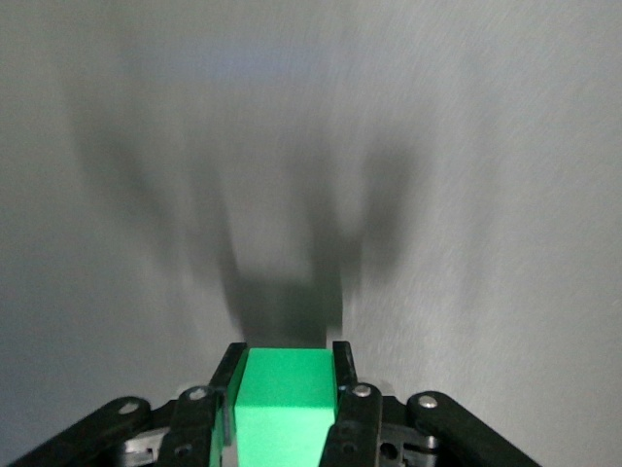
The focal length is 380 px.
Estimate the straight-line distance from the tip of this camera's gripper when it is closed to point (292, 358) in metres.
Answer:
0.021

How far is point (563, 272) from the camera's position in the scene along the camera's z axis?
0.151 metres

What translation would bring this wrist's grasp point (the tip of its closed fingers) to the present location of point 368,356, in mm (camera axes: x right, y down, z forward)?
(36, -7, 12)

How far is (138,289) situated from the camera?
17.5 cm

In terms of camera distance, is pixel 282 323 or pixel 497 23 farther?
pixel 282 323

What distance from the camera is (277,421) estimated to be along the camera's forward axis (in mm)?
128

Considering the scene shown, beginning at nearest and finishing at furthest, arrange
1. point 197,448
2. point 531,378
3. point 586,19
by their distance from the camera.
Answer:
point 197,448 → point 586,19 → point 531,378

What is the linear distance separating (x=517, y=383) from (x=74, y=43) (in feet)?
0.762

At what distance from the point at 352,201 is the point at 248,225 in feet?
0.146

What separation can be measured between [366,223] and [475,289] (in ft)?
0.178

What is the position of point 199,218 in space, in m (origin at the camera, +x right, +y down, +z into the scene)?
(-0.048, -0.008, 0.159)

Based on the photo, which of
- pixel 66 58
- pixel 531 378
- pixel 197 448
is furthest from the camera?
pixel 531 378

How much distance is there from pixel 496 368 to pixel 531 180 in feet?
0.279

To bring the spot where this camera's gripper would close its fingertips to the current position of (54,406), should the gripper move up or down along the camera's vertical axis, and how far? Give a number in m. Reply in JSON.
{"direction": "down", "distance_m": 0.029}

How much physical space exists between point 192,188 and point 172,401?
80 mm

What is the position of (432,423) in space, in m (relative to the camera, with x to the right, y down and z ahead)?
(0.032, 0.050, 0.100)

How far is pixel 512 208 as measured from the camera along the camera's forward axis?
145mm

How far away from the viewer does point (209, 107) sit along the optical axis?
0.469ft

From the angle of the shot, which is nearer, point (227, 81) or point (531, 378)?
point (227, 81)

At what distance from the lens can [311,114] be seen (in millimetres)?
140

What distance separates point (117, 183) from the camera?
0.157 meters

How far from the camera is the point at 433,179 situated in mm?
144

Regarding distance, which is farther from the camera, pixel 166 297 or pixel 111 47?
pixel 166 297

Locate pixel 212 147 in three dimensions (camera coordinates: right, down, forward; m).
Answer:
(-0.040, -0.035, 0.148)

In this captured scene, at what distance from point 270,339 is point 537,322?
118mm

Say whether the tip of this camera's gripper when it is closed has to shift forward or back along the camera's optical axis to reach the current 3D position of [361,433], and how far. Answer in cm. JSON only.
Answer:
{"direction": "back", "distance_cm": 7.4}

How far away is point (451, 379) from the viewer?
6.90 inches
